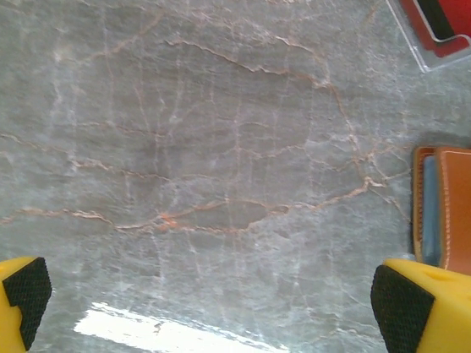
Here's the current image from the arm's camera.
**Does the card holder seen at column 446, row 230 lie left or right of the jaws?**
right

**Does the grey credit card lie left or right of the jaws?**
right

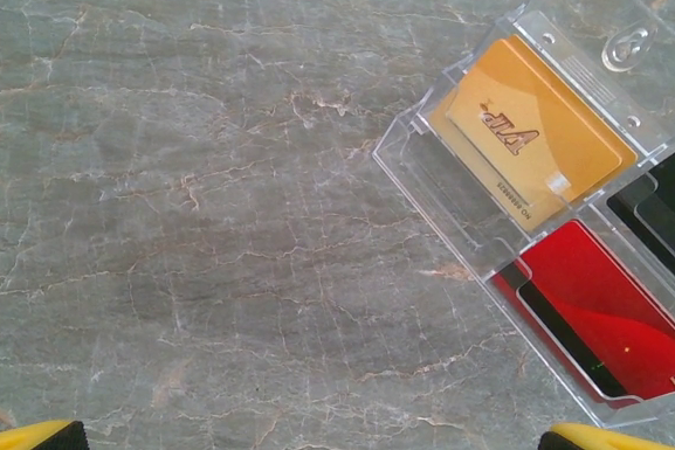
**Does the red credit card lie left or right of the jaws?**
right

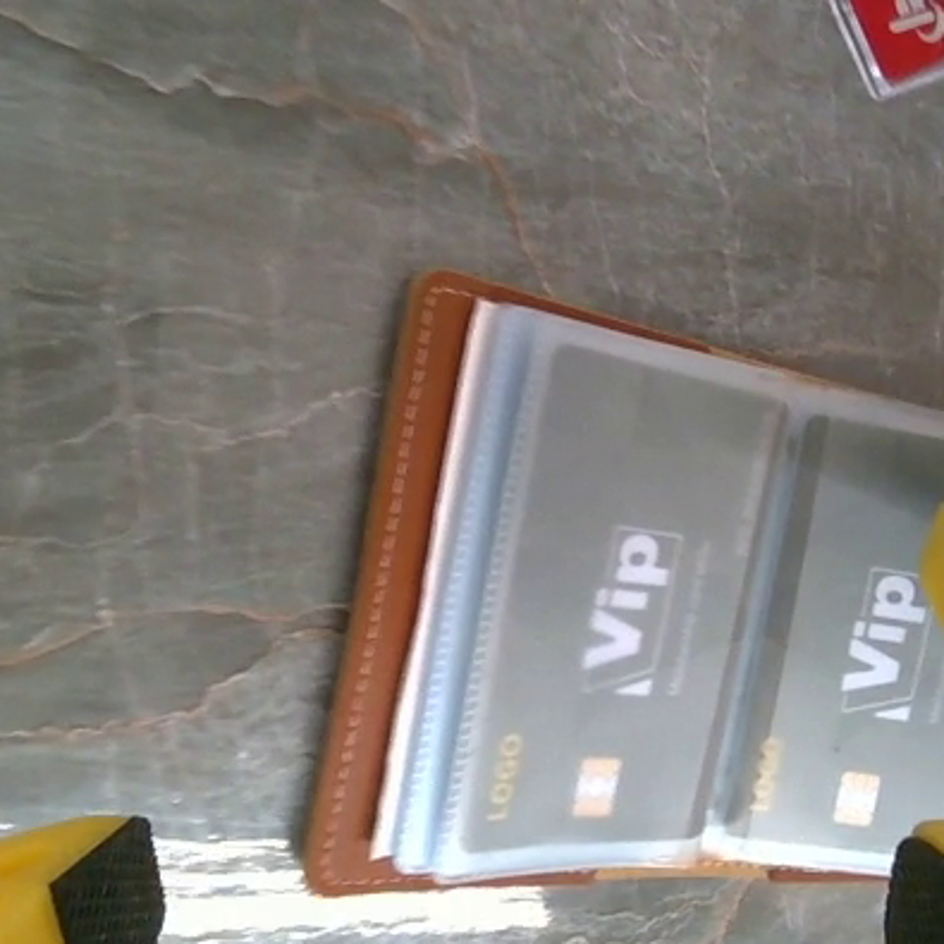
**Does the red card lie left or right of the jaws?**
right

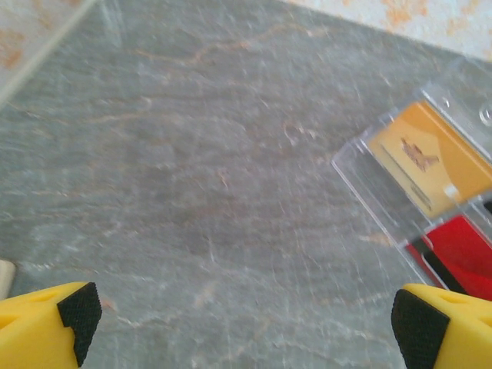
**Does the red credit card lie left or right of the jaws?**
right

